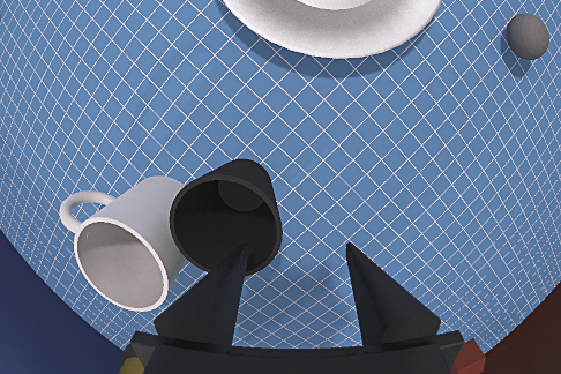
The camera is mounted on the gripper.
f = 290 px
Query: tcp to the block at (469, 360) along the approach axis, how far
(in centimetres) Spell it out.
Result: six centimetres
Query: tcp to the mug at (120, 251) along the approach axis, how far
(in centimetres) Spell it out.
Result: five centimetres
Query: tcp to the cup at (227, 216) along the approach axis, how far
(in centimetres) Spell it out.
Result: eight centimetres
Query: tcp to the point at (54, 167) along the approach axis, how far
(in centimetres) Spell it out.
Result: nine centimetres
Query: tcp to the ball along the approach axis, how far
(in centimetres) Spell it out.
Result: seven centimetres
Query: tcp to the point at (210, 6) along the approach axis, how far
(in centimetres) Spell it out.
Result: ten centimetres
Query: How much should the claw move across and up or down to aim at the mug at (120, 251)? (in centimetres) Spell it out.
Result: left: fourteen centimetres, down: four centimetres
